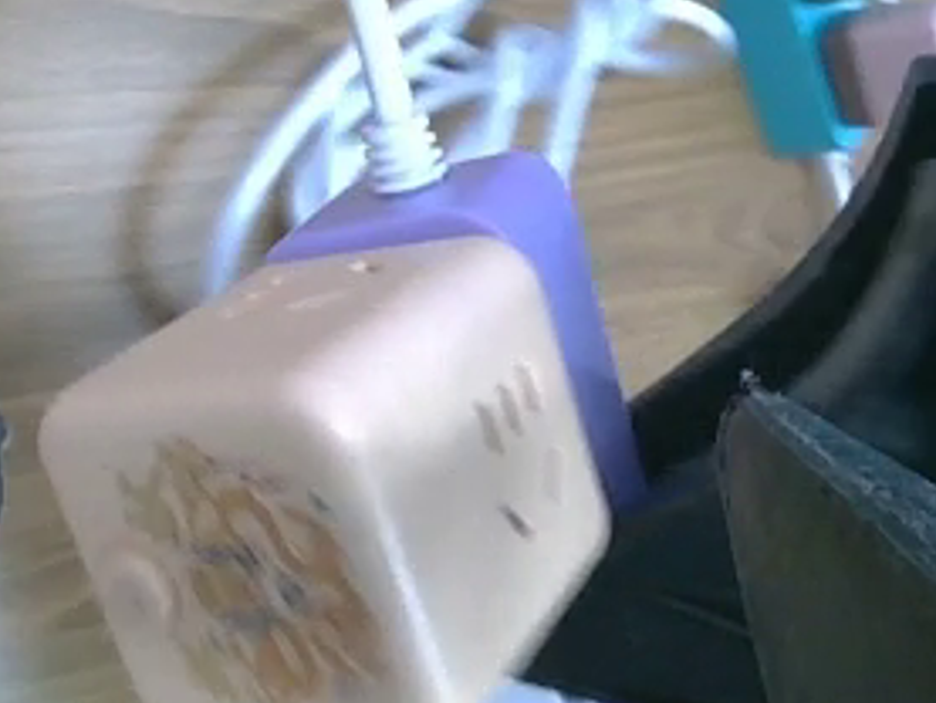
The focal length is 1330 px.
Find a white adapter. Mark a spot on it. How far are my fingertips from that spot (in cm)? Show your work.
Where the fingertips would meet: pixel (359, 417), depth ~ 14.9 cm
White adapter: pixel (329, 498), depth ~ 15.4 cm
Ahead = object depth - fingertip depth = 15.4 - 14.9 = 0.5 cm
Right of the fingertips ~ -0.4 cm
Down from the fingertips ~ 1.0 cm
Total distance = sqrt(ahead**2 + right**2 + down**2) = sqrt(0.5**2 + (-0.4)**2 + 1.0**2) = 1.2 cm
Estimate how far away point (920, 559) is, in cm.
9.3
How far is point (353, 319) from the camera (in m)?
0.172
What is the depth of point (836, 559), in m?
0.110
